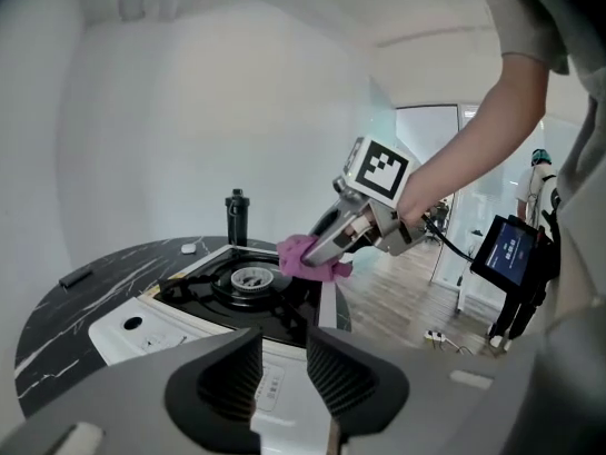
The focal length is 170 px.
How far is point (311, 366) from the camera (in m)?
0.094
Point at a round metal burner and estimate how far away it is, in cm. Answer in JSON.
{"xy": [248, 280], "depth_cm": 26.9}
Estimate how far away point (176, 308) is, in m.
0.177
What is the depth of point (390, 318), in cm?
125.7
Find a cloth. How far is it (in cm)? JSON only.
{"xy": [290, 250], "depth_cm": 24.7}
